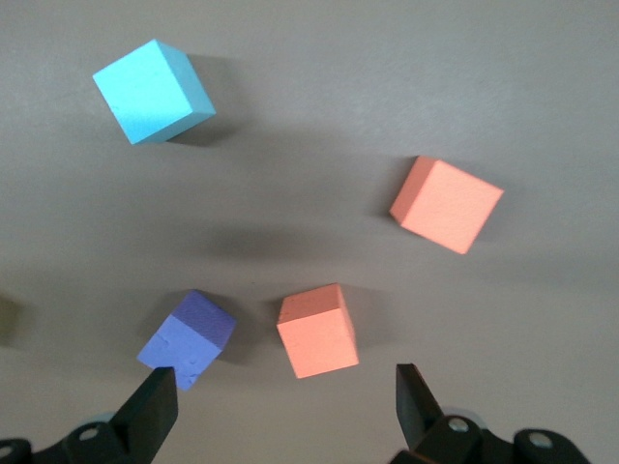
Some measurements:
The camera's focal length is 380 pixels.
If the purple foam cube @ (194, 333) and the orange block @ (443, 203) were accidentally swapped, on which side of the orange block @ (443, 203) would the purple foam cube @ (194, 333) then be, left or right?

right

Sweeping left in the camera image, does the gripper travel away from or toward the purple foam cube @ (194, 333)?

toward

